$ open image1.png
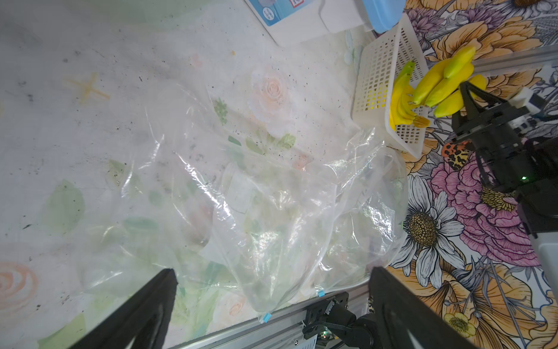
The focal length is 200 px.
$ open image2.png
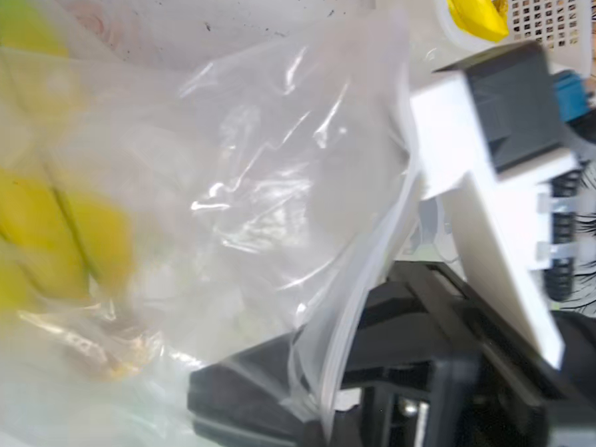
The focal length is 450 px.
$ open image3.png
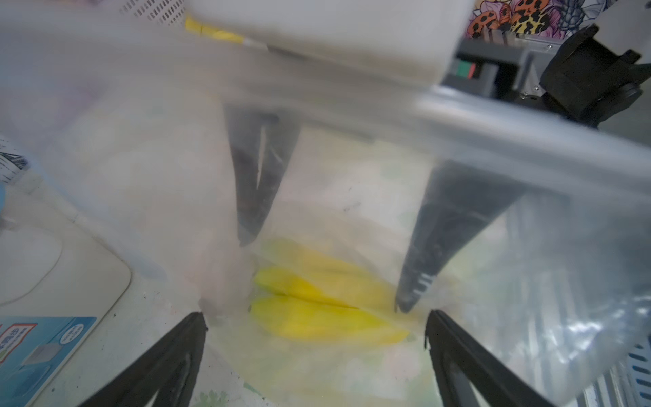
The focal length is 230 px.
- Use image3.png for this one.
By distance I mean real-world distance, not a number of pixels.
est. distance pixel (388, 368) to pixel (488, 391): 21.0 centimeters
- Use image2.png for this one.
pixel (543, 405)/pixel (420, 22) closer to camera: pixel (543, 405)
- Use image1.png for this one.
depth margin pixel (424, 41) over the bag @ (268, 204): 26.1 centimeters
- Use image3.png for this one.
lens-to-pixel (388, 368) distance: 23.7 centimeters
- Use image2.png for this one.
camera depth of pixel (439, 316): 14.6 centimeters
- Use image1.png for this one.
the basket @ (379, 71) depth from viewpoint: 47.5 centimeters
